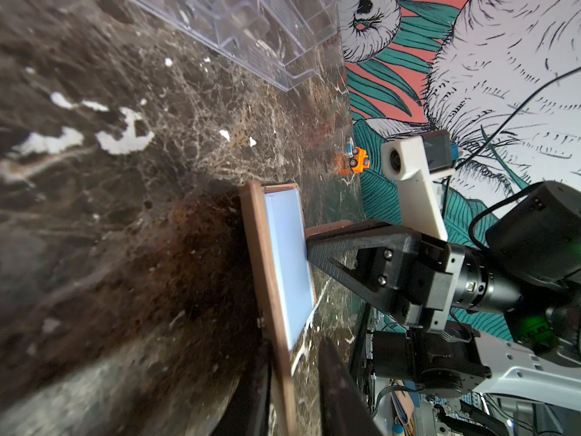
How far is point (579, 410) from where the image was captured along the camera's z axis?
0.304 metres

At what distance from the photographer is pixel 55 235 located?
6.8 cm

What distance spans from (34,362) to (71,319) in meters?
0.010

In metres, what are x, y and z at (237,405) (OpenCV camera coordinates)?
(-0.014, 0.045, 0.065)

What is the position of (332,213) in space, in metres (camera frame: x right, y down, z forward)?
(0.056, -0.006, 0.328)

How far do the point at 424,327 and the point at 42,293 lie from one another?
21.3 centimetres

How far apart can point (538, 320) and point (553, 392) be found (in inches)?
7.08

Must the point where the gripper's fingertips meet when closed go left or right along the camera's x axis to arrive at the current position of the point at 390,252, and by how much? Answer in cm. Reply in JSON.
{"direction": "right", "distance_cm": 7.8}

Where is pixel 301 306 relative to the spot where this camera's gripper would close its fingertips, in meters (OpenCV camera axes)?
(0.007, 0.013, 0.086)

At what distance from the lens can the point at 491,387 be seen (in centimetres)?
31.4

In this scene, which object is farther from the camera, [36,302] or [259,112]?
[259,112]

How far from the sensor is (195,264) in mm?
108

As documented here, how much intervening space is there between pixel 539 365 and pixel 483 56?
1.837 ft

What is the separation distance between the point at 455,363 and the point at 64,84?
0.431 meters

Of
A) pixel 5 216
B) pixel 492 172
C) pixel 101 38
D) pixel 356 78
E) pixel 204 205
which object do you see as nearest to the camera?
pixel 5 216

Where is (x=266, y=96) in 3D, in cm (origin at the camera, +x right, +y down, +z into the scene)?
(-1.9, -8.9, 18.9)

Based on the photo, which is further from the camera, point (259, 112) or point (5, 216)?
point (259, 112)

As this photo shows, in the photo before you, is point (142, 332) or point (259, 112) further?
point (259, 112)

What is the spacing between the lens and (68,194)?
7.1cm

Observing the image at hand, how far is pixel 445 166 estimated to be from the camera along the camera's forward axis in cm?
20.0

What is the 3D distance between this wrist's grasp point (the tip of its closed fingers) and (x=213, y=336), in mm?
40

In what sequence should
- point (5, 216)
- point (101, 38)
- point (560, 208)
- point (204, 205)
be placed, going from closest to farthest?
point (5, 216) → point (101, 38) → point (204, 205) → point (560, 208)

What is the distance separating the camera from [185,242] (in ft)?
0.342

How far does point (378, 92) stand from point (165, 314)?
0.680m

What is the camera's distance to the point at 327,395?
0.073 meters

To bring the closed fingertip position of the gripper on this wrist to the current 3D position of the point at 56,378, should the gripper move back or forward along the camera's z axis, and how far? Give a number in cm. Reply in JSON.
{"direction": "back", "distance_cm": 3.1}

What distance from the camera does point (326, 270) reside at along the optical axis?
20.1 cm
